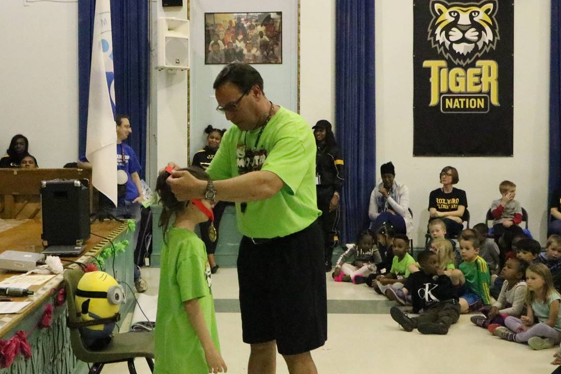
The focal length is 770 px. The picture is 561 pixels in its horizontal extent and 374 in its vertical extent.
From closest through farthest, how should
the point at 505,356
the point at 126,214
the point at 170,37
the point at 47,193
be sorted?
the point at 47,193, the point at 505,356, the point at 126,214, the point at 170,37

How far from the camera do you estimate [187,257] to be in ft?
8.48

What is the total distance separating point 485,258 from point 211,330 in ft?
17.3

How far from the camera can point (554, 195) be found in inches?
341

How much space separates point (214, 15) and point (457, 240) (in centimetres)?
355

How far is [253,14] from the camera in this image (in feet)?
28.0

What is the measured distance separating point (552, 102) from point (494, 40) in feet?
3.06

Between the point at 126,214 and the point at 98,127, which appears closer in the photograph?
the point at 98,127

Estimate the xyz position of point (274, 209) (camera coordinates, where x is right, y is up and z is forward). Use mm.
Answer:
(-22, -79, 2806)

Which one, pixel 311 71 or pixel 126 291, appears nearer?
pixel 126 291

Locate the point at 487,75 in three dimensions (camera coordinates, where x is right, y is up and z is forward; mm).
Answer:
(2292, 1240, 8851)

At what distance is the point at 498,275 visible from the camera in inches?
283

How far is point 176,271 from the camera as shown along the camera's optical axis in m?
2.59

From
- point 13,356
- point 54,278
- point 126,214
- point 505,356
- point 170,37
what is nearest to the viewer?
point 13,356

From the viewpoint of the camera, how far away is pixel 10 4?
850cm

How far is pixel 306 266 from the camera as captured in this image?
284 centimetres

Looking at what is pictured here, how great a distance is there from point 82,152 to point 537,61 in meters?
5.17

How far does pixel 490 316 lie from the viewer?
18.5 feet

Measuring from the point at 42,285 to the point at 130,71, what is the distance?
5682 millimetres

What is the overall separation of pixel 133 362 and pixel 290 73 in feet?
19.0

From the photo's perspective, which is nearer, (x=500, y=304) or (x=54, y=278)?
(x=54, y=278)

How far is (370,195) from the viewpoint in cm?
862

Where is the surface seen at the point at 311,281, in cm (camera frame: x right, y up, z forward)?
(11, -34, 287)
